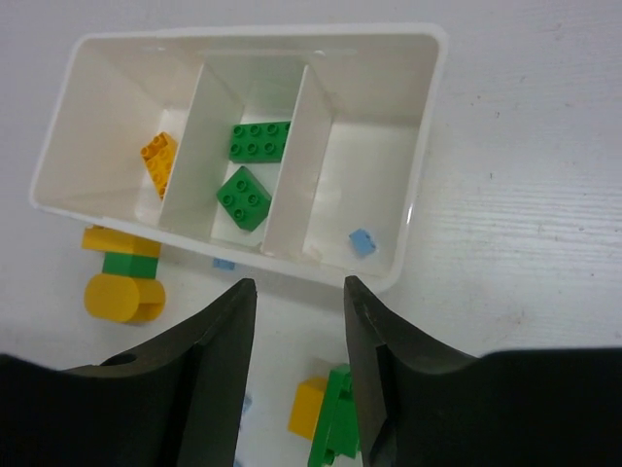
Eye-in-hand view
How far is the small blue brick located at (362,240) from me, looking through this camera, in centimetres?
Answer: Its depth is about 27.7cm.
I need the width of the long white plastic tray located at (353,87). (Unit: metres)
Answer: 0.142m wide.
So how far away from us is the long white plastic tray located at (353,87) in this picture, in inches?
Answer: Close to 10.3in.
